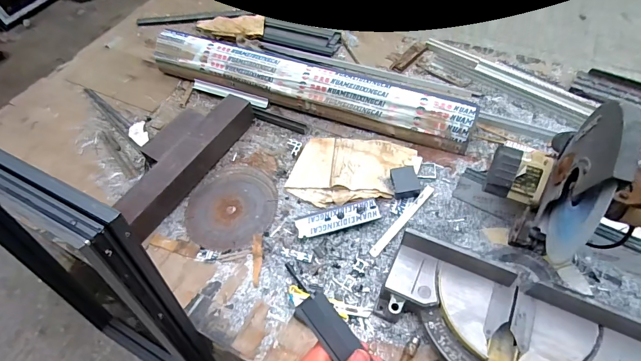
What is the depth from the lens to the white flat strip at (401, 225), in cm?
91.3
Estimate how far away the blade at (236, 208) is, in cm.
99.3
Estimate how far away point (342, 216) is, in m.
0.908
